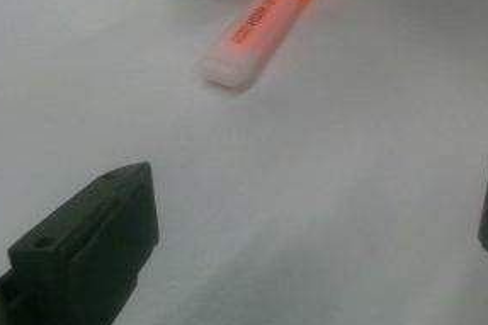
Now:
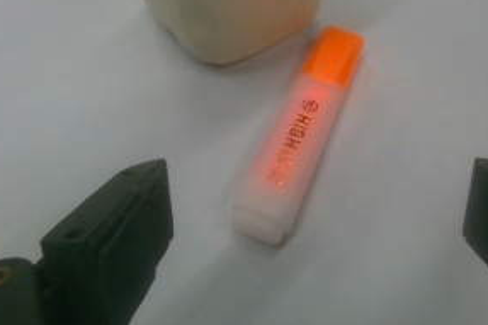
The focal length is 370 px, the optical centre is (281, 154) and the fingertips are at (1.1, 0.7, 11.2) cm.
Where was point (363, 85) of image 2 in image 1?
[317, 3]
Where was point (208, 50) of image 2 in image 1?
out of view
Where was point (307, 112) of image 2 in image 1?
[266, 6]
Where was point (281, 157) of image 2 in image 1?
[243, 29]
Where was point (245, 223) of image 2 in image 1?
[213, 70]
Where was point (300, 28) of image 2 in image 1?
out of view
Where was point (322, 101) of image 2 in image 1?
[279, 0]
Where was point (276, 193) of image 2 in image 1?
[237, 49]
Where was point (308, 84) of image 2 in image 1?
out of view
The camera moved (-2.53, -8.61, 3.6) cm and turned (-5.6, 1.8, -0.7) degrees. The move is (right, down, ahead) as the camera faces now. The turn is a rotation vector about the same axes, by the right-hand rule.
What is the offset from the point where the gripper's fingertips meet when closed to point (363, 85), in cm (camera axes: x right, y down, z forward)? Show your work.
In image 1: (317, 3)
Lens distortion: small
With the camera's turn undone = (317, 3) rotated by (5.6, -1.8, 0.7) degrees = (309, -40)
Disparity in y = -40 − 85 = -125 px
Pixels from centre = -40 − 154 = -194 px
Depth = (focal length × move down − pixels from centre × move ahead) / disparity = (370 × (-8.61) − (-194) × 3.6) / (-125) = (-3185.7 − (-698.4)) / (-125) = -2487.3 / (-125) = 19.9 cm
Right of the camera = (x − centre x) × depth / focal length = (363 − 281) × 19.9 / 370 = 4.4 cm
Down from the camera = (y − centre y) × depth / focal length = (85 − 154) × 19.9 / 370 = -3.7 cm
Offset = (right, down, depth) − fingertips = (4.4, -3.7, 19.9) − (1.1, 0.7, 11.2) = (3.3, -4.4, 8.7) cm
Would closing now pinch that exact spot? no
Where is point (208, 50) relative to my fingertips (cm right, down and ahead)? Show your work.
In image 1: out of view, so can't triangulate
Depth by eye ≈ 17.5 cm
Right of the camera = (x − centre x) × depth / focal length = (208 − 281) × 17.5 / 370 = -3.5 cm
Down from the camera = (y − centre y) × depth / focal length = (50 − 154) × 17.5 / 370 = -4.9 cm
Offset = (right, down, depth) − fingertips = (-3.5, -4.9, 17.5) − (1.1, 0.7, 11.2) = (-4.6, -5.6, 6.3) cm
Would closing now pinch that exact spot? no
